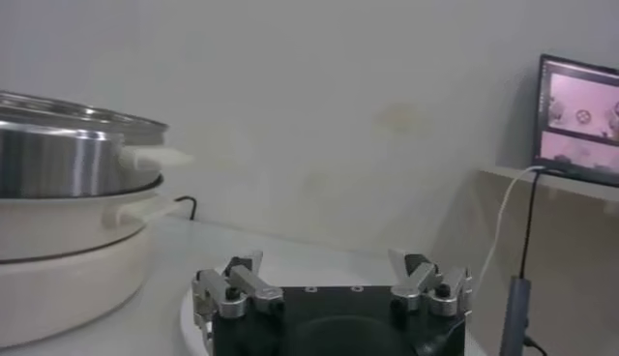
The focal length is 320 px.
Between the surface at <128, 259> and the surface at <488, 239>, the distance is 73.9 centimetres.
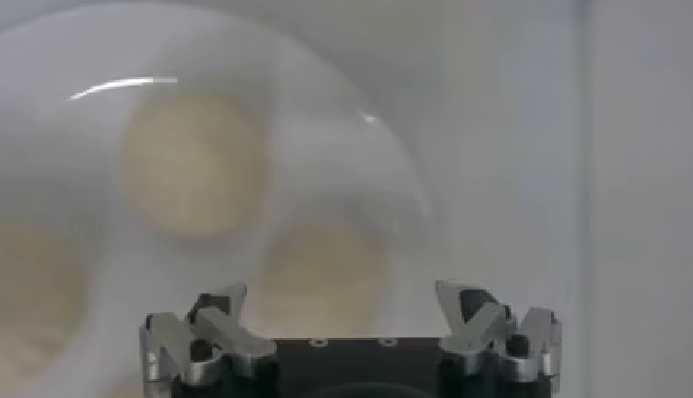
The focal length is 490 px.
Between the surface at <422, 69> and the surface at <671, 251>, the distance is 28.6 centimetres.
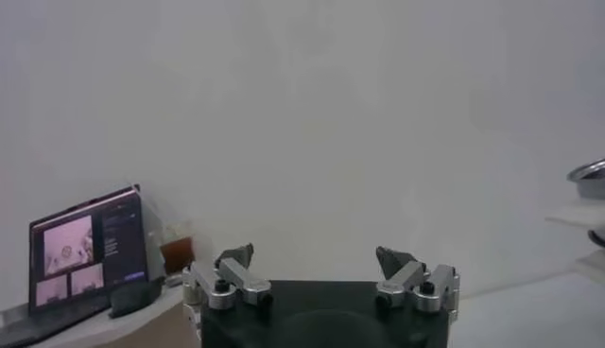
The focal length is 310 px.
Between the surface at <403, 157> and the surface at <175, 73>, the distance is 60.3 centimetres.
